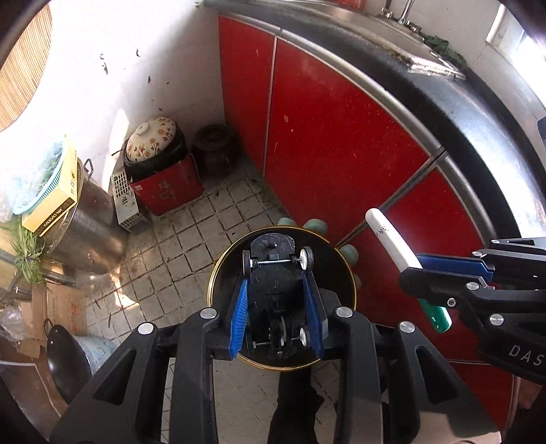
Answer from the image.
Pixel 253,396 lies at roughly sixty-one centimetres from the camera.
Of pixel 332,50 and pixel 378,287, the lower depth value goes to pixel 332,50.
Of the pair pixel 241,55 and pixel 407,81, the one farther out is pixel 241,55.
